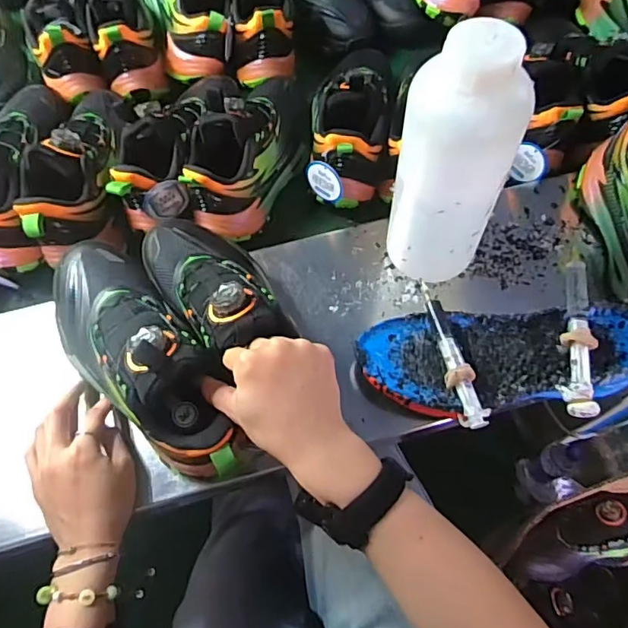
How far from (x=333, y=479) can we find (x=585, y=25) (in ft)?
2.38

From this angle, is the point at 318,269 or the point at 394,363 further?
the point at 318,269

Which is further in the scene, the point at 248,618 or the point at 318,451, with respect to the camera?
the point at 248,618

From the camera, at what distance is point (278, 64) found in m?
0.69

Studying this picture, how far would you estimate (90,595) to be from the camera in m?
0.40

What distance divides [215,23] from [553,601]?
3.105 feet

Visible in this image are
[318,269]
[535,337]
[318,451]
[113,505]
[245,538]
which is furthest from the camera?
[245,538]

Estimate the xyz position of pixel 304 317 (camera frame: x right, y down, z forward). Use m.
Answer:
(-0.010, 0.004, 0.544)

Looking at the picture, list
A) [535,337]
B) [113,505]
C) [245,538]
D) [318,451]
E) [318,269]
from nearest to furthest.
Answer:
[318,451]
[113,505]
[535,337]
[318,269]
[245,538]

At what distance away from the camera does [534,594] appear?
2.679 ft

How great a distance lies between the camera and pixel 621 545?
81.0 centimetres

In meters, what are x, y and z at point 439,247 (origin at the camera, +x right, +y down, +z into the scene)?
(0.119, -0.063, 0.500)

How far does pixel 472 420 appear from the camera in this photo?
1.500ft

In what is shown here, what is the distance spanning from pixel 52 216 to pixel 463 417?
43.6 cm

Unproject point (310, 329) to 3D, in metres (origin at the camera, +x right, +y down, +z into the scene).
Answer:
(-0.003, 0.016, 0.539)

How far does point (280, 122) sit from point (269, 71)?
121 millimetres

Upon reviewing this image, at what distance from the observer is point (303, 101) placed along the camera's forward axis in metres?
0.67

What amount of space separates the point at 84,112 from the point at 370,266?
40.1 centimetres

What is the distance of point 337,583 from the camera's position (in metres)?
0.52

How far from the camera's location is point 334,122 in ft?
1.87

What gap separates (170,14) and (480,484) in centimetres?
110.9

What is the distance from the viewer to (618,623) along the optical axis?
2.794 ft

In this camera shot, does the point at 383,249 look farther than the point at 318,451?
Yes
